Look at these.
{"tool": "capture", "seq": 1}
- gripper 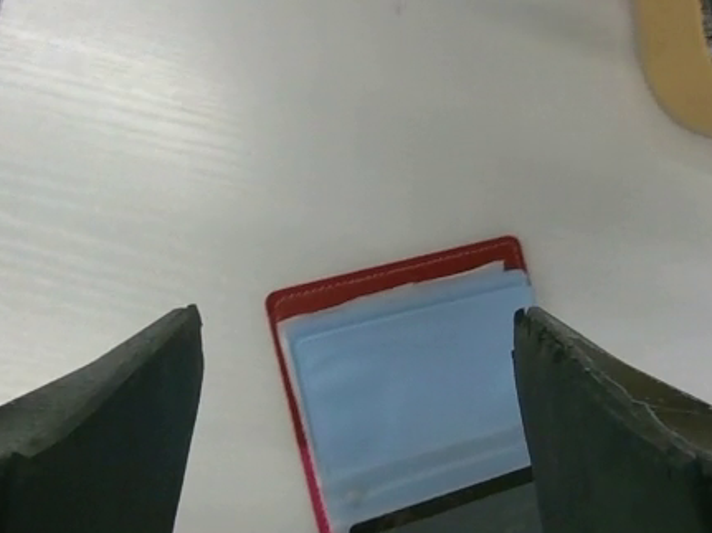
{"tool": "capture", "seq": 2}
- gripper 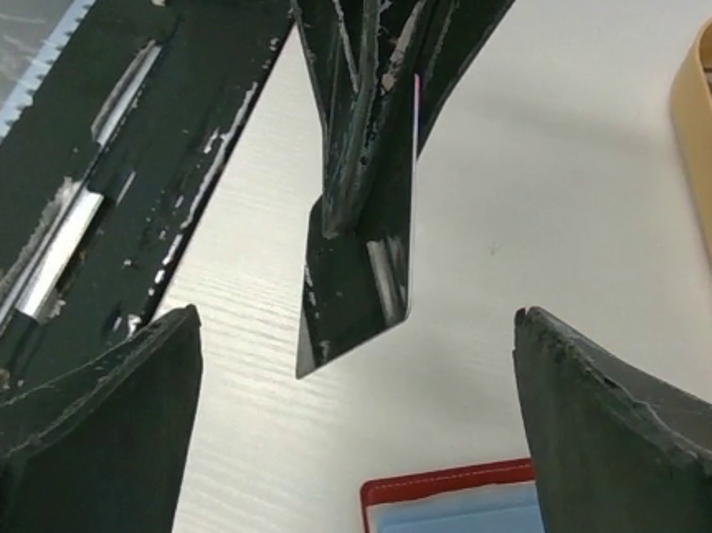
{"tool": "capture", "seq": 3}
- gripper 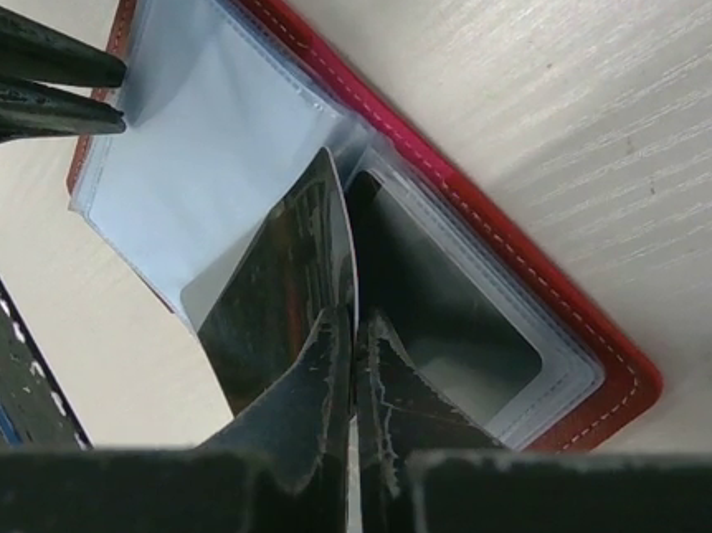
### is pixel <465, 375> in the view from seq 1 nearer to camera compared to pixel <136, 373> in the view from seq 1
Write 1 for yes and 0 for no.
0

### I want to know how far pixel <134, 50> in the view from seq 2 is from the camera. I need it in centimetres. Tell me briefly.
Close to 39.9 cm.

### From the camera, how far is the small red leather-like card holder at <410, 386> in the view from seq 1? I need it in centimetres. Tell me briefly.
Roughly 27.1 cm.

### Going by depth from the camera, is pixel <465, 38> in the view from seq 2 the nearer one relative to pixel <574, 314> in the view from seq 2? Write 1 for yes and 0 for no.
1

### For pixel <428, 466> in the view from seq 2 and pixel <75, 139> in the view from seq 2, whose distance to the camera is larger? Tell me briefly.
It would be pixel <75, 139> in the view from seq 2.

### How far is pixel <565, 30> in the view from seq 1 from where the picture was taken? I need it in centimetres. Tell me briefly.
I'd estimate 30.0 cm.

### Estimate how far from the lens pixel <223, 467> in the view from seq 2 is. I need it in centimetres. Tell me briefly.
Its depth is about 30.7 cm.

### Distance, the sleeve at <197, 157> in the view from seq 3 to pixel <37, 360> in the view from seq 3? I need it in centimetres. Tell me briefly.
Roughly 16.1 cm.

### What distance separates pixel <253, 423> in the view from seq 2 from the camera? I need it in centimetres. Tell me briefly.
I'd estimate 31.5 cm.

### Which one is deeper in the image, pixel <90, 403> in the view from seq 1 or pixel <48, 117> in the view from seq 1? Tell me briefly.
That's pixel <48, 117> in the view from seq 1.

